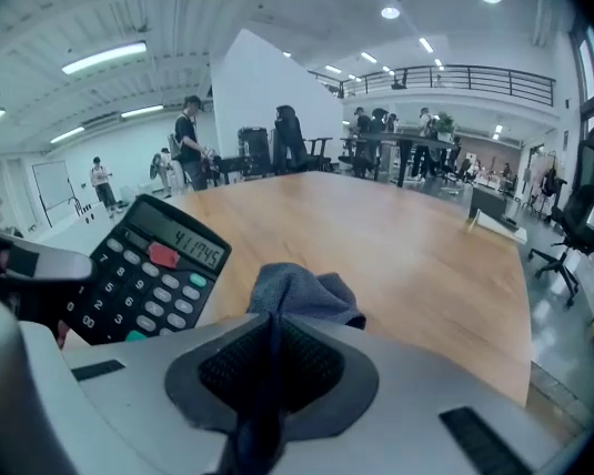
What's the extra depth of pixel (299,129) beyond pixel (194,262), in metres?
About 1.62 m.

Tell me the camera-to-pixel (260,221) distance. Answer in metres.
Somewhere near 0.37 m.

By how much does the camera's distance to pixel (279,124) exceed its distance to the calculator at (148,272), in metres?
Looks like 1.69 m.

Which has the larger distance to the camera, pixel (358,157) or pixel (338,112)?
The farther one is pixel (338,112).

